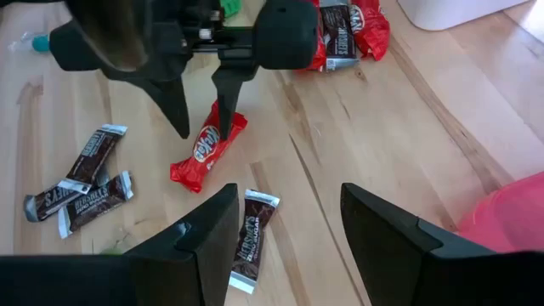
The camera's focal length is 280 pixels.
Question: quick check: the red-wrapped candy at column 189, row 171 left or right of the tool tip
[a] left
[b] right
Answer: a

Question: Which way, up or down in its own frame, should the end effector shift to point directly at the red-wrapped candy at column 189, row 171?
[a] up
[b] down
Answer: b

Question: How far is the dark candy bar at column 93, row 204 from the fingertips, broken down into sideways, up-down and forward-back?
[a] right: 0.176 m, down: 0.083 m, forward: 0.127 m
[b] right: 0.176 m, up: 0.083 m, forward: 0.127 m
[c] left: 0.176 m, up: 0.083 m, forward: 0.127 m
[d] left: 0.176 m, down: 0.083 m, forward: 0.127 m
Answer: d

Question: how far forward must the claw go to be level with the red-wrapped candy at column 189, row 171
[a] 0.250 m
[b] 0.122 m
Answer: b

